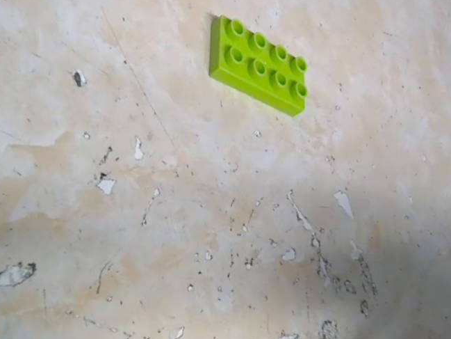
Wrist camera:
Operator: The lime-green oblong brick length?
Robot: 6.7 cm
